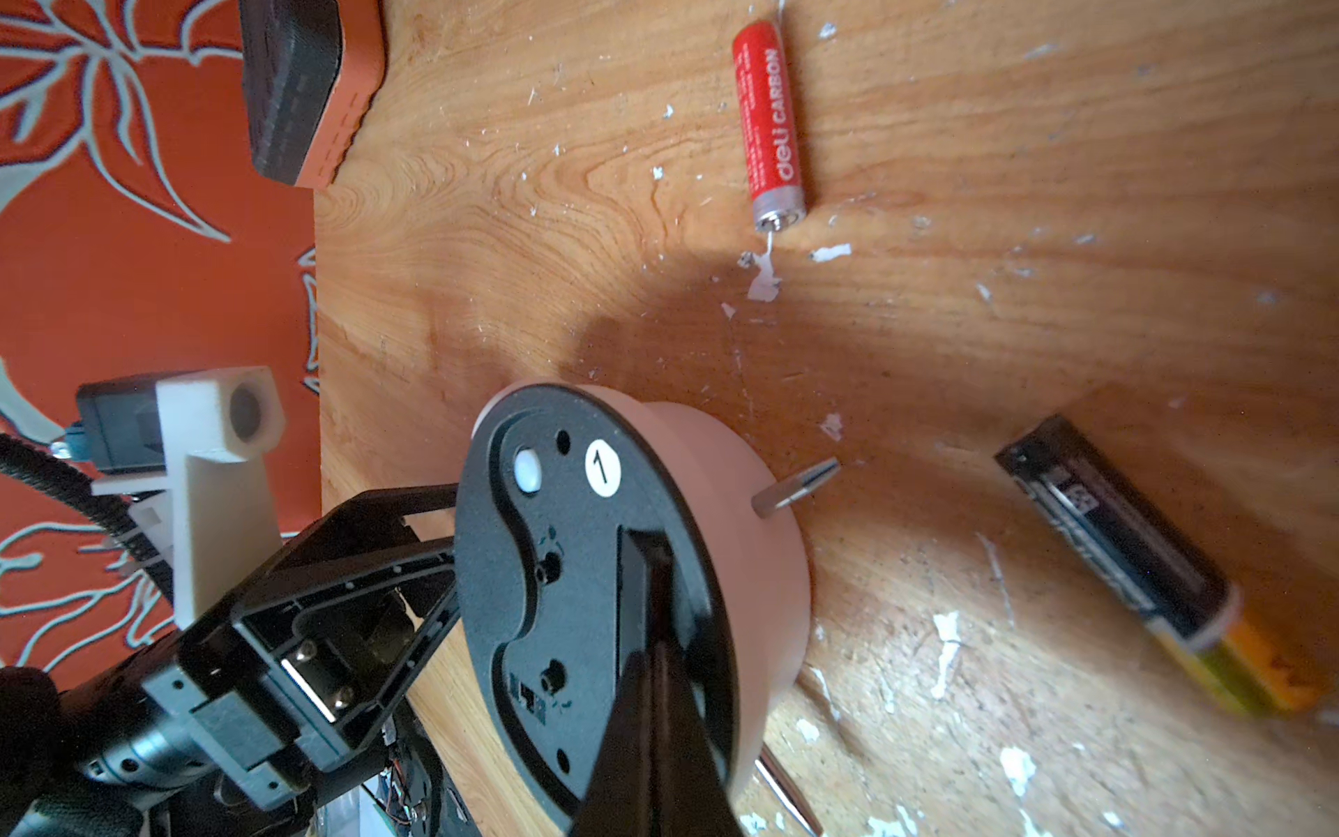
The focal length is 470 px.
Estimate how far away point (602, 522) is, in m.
0.117
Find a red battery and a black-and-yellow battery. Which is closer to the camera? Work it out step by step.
Red battery: pixel (772, 123), depth ≈ 12.1 cm
Black-and-yellow battery: pixel (1152, 573), depth ≈ 7.8 cm
Depths: 7.8 < 12.1
Closer to the camera: black-and-yellow battery
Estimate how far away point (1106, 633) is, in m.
0.092
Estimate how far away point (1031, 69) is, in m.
0.094
